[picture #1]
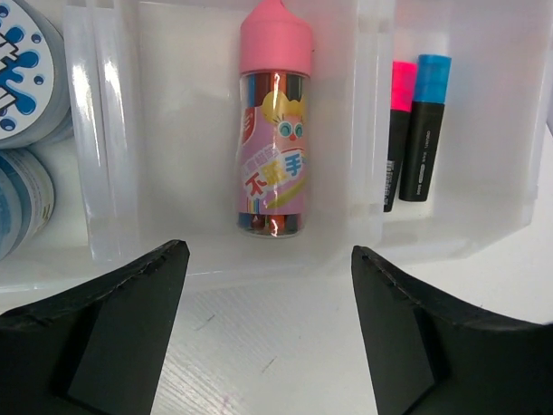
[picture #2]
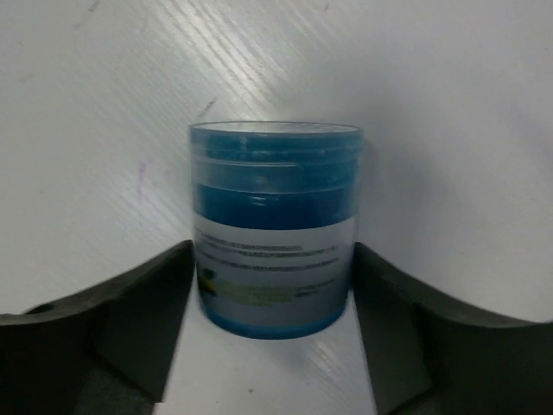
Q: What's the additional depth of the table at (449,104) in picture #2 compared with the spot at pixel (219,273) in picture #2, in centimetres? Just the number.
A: 3.5
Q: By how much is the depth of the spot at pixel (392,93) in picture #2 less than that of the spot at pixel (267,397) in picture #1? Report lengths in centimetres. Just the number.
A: 13.4
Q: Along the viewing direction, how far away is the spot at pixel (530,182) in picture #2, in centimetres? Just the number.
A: 15.8
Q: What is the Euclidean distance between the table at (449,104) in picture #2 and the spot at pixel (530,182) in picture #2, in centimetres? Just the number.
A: 5.6
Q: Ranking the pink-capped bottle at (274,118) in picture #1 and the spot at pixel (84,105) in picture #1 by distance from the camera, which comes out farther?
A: pink-capped bottle at (274,118) in picture #1
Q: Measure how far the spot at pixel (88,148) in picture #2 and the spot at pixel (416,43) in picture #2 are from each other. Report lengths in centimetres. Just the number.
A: 15.6
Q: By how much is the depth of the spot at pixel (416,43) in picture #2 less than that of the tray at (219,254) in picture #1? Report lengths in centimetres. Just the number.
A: 7.9
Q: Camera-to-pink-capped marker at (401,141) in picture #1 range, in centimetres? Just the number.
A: 25.2
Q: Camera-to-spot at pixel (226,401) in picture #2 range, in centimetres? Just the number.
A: 20.1
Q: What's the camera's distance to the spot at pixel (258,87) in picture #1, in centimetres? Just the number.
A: 19.6
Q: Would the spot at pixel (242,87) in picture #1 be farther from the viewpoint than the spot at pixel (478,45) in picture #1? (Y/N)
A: N.
